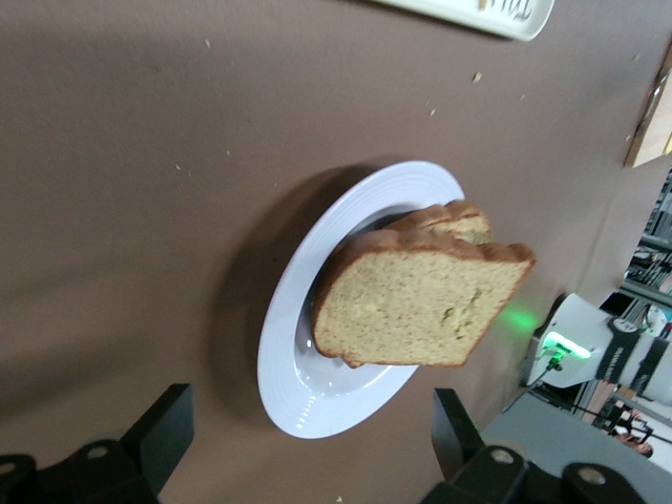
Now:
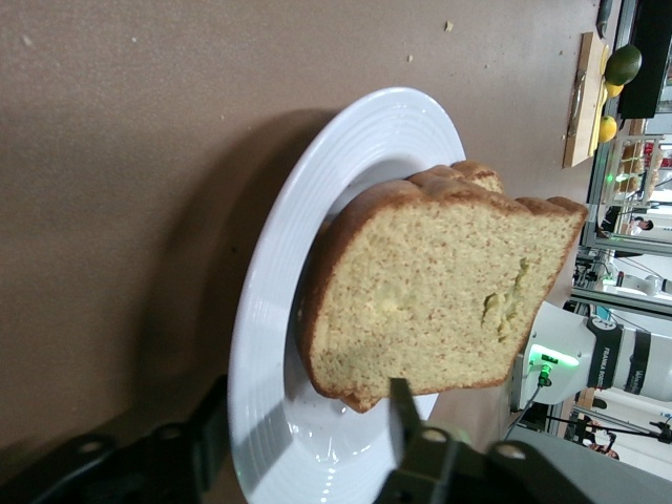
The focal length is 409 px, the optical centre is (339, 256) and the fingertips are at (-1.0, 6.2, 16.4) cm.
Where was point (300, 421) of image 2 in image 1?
[306, 367]
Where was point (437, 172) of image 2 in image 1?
[431, 212]
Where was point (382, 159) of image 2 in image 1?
[388, 206]
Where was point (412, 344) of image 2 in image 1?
[386, 333]
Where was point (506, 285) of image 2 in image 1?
[462, 303]
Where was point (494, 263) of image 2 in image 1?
[451, 289]
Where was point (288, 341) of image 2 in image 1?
[302, 319]
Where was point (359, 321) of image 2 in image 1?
[348, 315]
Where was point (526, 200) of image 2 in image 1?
[488, 246]
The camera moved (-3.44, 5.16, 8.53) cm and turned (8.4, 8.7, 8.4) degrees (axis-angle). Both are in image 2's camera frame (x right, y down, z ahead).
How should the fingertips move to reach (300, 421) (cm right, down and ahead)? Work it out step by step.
Match in image 1: (306, 367)
Lens distortion: small
Corrected for the turn = (306, 367) rotated by (-8.4, -8.7, -8.4) degrees = (261, 446)
Parallax in x = 261 - 300 = -39 px
Pixels from centre = 261 - 339 = -78 px
Depth = (focal length * move right - pixels from centre * move ahead) / parallax = (409 * (-3.44) - (-78) * 8.53) / (-39) = (-1406.96 - (-665.34)) / (-39) = -741.62 / (-39) = 19.0 cm
Right of the camera = (x - centre x) * depth / focal length = (300 - 339) * 19.0 / 409 = -1.8 cm
Down from the camera = (y - centre y) * depth / focal length = (421 - 256) * 19.0 / 409 = 7.7 cm
From the fingertips = (right, down, depth) - fingertips = (-1.8, 7.7, 19.0) - (-1.0, 6.2, 16.4) = (-0.8, 1.5, 2.6) cm
Between the fingers? no
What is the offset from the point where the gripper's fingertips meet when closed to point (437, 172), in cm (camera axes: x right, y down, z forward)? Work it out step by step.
Match in image 1: (431, 212)
Lens distortion: small
Corrected for the turn = (431, 212) rotated by (-8.4, -8.7, -8.4) degrees = (364, 264)
Parallax in y = 264 - 172 = 92 px
Pixels from centre = 264 - 256 = 8 px
Depth = (focal length * move down - pixels from centre * move ahead) / parallax = (409 * 5.16 - 8 * 8.53) / 92 = (2110.44 - 68.24) / 92 = 2042.2 / 92 = 22.2 cm
Right of the camera = (x - centre x) * depth / focal length = (437 - 339) * 22.2 / 409 = 5.3 cm
Down from the camera = (y - centre y) * depth / focal length = (172 - 256) * 22.2 / 409 = -4.6 cm
From the fingertips = (right, down, depth) - fingertips = (5.3, -4.6, 22.2) - (-1.0, 6.2, 16.4) = (6.3, -10.8, 5.8) cm
Between the fingers? no
